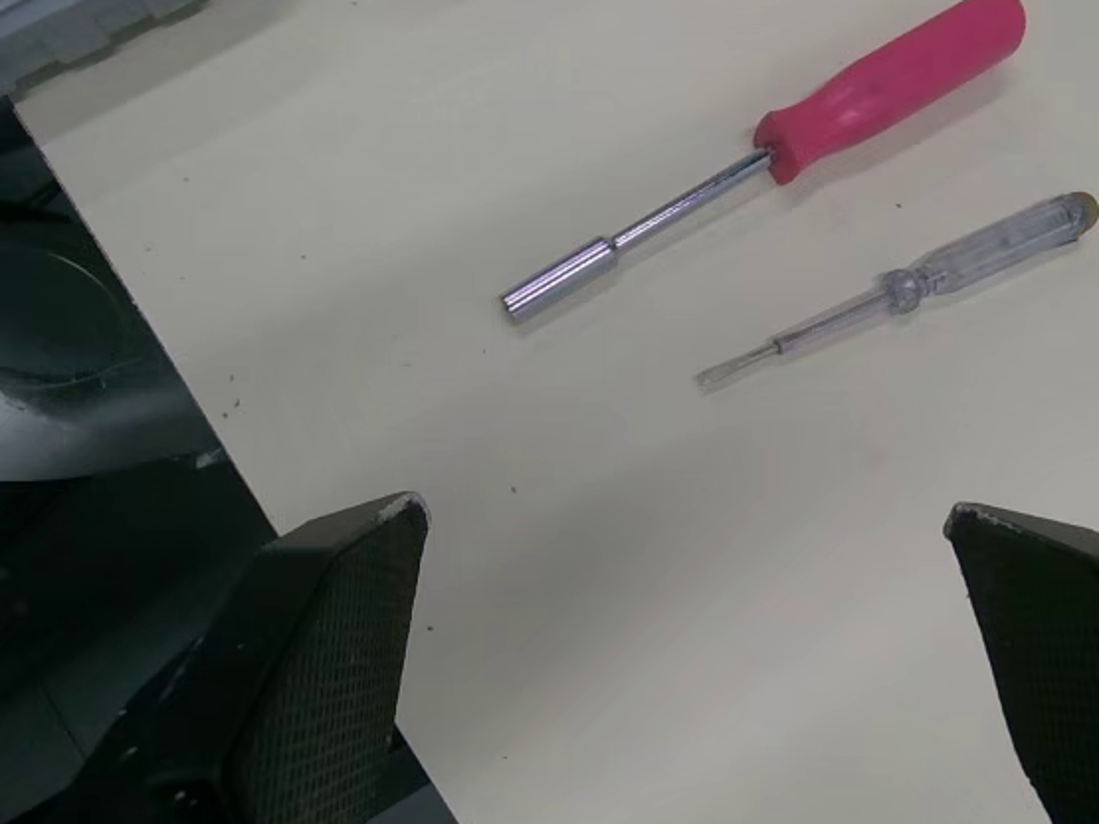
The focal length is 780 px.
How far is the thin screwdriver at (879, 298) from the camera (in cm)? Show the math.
Real size ≈ 13.3 cm
Edge pixels: (695, 379), (1097, 204)
Apparent size = sqrt((1097 - 695)^2 + (379 - 204)^2) = 438 px
Depth = focal length * real size / apparent size = 780 * 13.3 / 438 = 23.7 cm
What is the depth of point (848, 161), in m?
0.229
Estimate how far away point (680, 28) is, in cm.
22.3
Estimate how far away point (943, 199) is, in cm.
23.2
